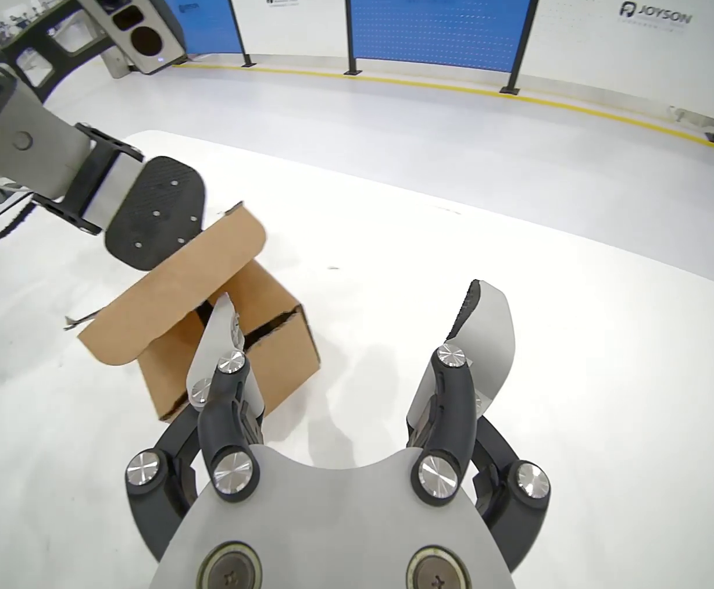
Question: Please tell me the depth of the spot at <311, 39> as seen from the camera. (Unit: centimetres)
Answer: Around 252.6 cm

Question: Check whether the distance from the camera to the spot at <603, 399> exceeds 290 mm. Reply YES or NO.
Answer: NO

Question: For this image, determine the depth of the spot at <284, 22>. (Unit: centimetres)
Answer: Around 249.7 cm

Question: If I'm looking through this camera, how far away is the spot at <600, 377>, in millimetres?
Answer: Around 198 mm

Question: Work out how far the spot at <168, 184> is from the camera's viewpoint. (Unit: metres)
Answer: Around 0.140 m

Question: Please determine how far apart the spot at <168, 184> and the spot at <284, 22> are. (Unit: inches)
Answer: Around 140.5 in

